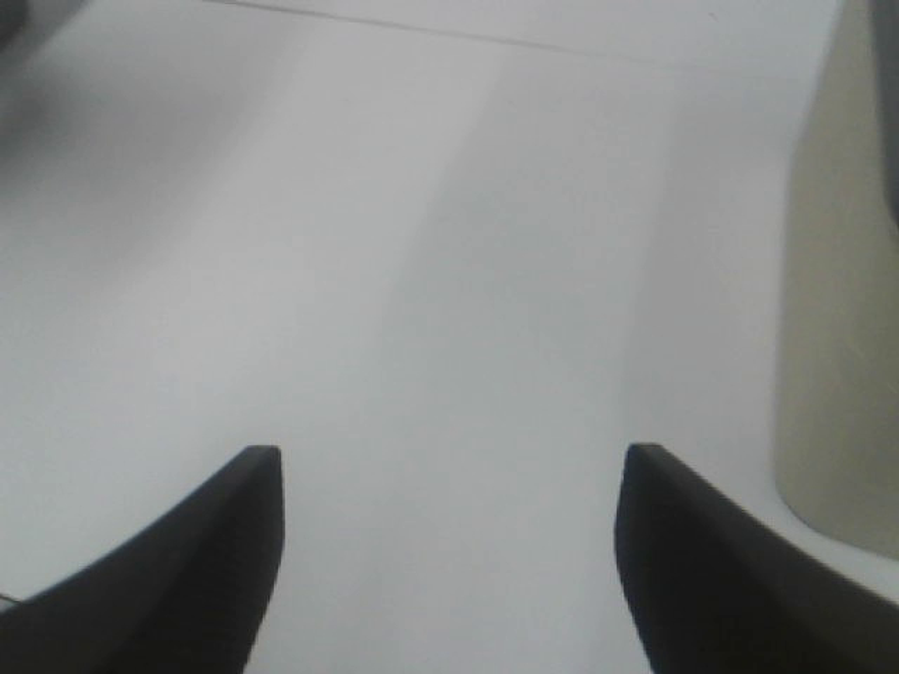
**Estimate the distance between the fingertips and the beige bin at [837, 385]. Reply in plain English.**
Distance from the fingertips to the beige bin at [837, 385]: 28 centimetres.

